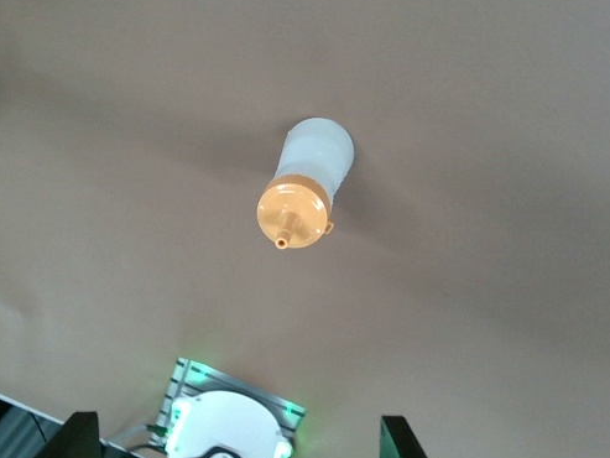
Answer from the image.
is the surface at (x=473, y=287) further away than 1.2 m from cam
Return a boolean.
False
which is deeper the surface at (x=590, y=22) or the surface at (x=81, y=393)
The surface at (x=81, y=393).
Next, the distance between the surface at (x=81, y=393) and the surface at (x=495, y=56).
0.730 m.
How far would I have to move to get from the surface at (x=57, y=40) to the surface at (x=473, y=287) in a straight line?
0.510 m.
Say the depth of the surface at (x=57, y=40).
0.480 m.
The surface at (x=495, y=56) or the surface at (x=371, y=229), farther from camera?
The surface at (x=371, y=229).
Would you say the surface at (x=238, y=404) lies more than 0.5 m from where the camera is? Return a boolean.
True
